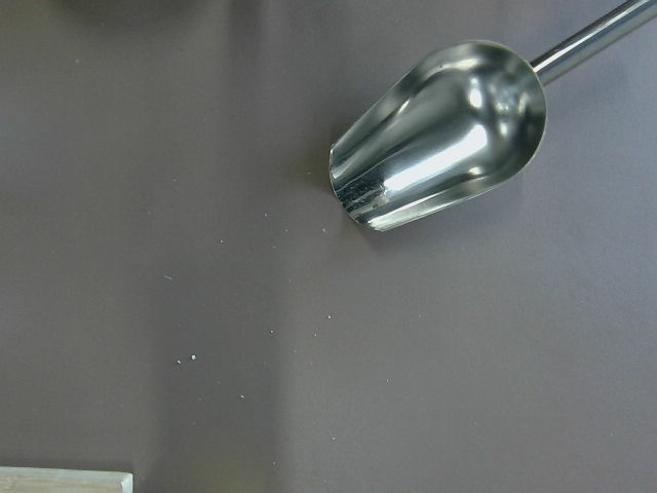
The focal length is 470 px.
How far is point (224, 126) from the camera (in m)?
0.349
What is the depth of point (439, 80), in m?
0.315
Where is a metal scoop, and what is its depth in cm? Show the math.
Position in the image: (457, 127)
Opposite edges: (451, 46), (537, 148)
Size in the image = √((537 - 451)² + (148 - 46)²) = 133 px
True size ≈ 8.7 cm
Depth = focal length · true size / size in the image = 470 · 8.7 / 133 = 30.7 cm
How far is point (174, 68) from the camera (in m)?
0.351
